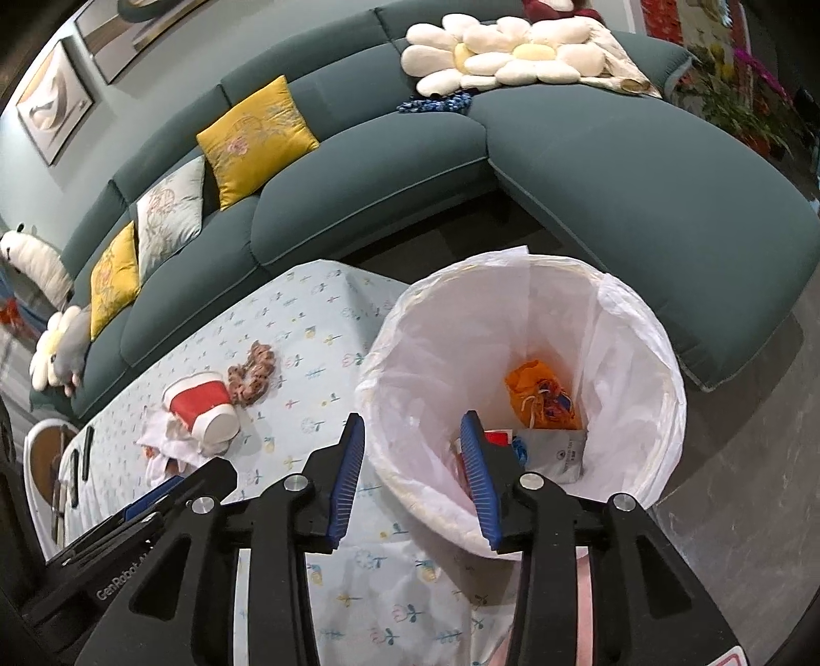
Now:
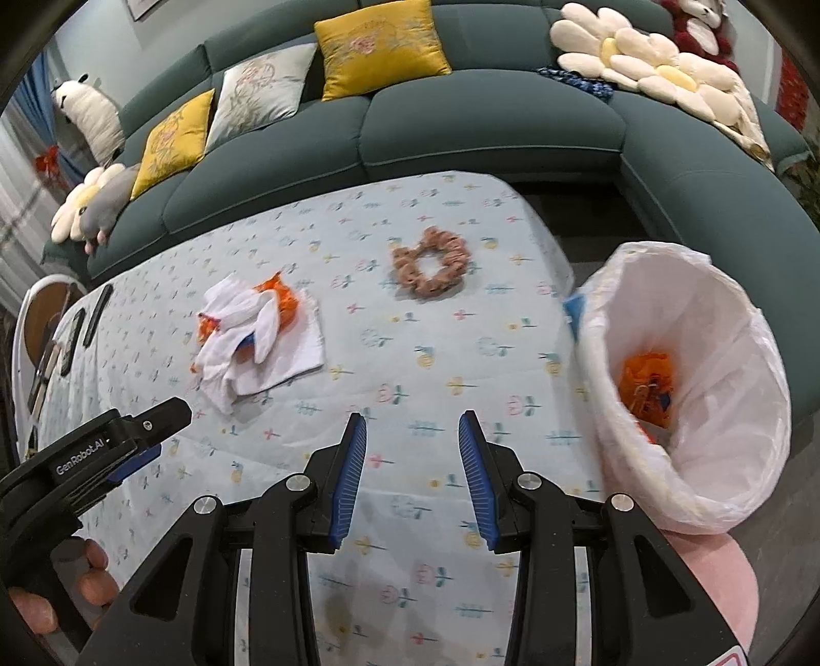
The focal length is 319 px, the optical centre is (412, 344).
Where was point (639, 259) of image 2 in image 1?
[430, 295]
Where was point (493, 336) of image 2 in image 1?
[311, 416]
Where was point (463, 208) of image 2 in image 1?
[297, 303]
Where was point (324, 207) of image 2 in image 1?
[211, 333]
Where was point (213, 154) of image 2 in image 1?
[146, 286]
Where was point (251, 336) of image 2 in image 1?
[172, 454]
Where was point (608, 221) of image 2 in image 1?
[511, 225]
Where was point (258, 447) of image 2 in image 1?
hidden
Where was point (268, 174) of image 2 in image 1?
[190, 297]
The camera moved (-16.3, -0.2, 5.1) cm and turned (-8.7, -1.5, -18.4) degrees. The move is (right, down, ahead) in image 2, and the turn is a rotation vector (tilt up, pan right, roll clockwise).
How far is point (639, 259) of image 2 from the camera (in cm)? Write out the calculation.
In image 1: (430, 295)
Lens distortion: too large to triangulate
Estimated depth ≈ 23.0 cm
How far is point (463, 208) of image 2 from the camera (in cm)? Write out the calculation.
In image 1: (297, 303)
Lens distortion: too large to triangulate
Estimated depth ≈ 33.0 cm
